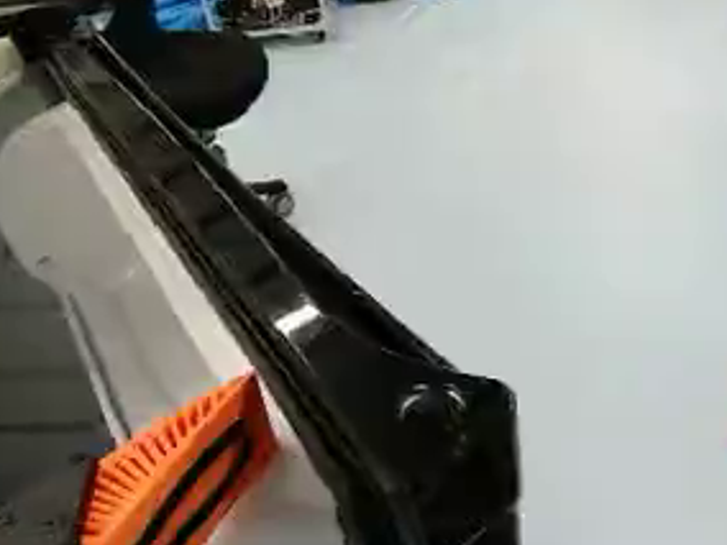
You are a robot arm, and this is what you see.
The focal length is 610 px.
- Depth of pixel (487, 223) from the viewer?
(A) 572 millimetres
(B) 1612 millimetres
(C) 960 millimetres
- (B) 1612 millimetres
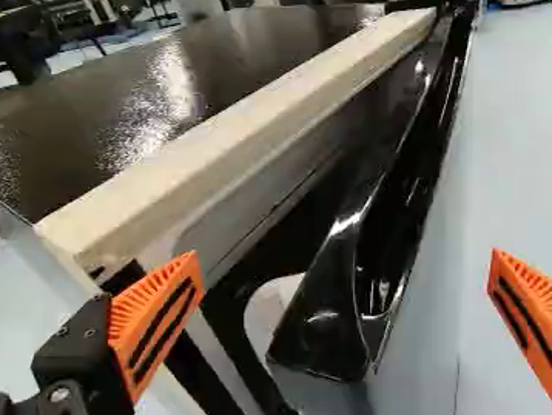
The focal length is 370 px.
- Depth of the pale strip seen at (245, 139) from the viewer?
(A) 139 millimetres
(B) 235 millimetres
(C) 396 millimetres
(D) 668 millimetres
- (B) 235 millimetres
